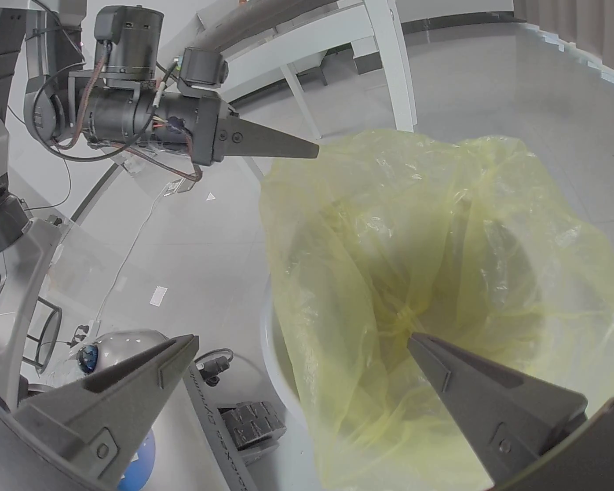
Q1. Let me know the depth of the spot at (428,110). [inches] Number only.
A1. 25

Q2. Based on this photo, what's the distance between the spot at (249,190) and the spot at (232,346)? [inches] Number only.
A2. 21

Q3. How much distance separates the camera from the spot at (249,190)? [inches] Number only.
A3. 31

